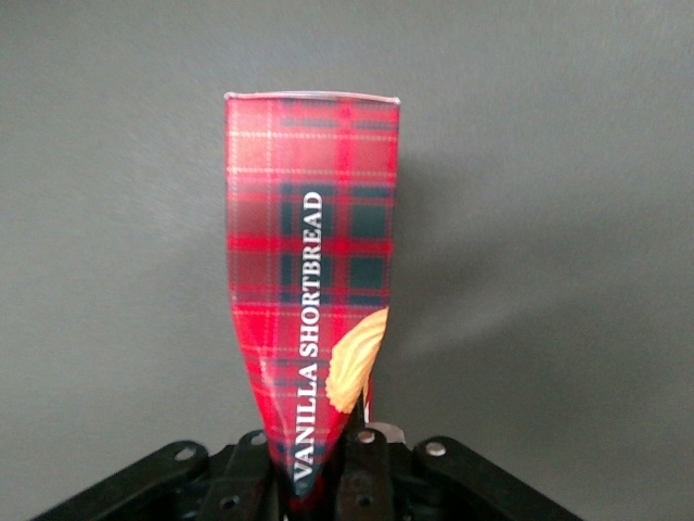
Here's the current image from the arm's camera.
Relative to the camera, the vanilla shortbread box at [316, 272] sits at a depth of 0.103 meters.
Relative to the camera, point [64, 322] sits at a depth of 0.223 meters.
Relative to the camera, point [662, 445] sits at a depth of 0.220 meters.
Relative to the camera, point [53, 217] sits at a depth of 0.217 meters.
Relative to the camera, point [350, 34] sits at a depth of 0.201 meters.
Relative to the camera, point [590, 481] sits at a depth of 0.223 meters.
